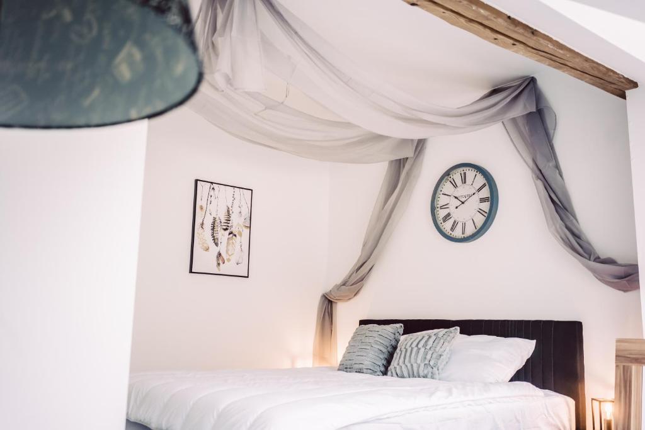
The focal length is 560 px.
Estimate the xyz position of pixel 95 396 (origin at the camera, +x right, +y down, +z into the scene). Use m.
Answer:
(-0.54, 0.43, 1.32)

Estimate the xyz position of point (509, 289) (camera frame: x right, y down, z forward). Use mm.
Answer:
(1277, 507, 3803)

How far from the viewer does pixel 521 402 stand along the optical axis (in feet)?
9.58

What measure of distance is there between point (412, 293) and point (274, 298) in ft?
4.11

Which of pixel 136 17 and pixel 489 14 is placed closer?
pixel 136 17

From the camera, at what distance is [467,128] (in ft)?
10.1

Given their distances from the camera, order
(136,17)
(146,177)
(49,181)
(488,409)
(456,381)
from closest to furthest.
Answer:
(136,17) < (49,181) < (488,409) < (456,381) < (146,177)

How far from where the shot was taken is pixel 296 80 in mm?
2516

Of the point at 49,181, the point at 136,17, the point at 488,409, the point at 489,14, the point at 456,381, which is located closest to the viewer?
the point at 136,17

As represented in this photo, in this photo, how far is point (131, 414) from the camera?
2.82 metres

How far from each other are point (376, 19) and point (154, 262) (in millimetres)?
2485

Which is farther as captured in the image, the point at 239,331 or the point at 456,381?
the point at 239,331

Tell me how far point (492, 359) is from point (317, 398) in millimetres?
1311

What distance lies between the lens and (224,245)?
4.66 m

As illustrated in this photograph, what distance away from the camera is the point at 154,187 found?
433 cm

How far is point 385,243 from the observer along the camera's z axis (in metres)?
4.64

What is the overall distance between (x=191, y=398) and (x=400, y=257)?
244cm

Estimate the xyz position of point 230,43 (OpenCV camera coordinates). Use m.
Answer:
(-0.36, -0.67, 2.18)

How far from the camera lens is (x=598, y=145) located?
344 centimetres

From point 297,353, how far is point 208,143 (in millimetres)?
2031

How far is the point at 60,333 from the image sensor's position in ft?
4.19

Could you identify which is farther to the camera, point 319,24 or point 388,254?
point 388,254

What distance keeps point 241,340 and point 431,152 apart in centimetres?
222
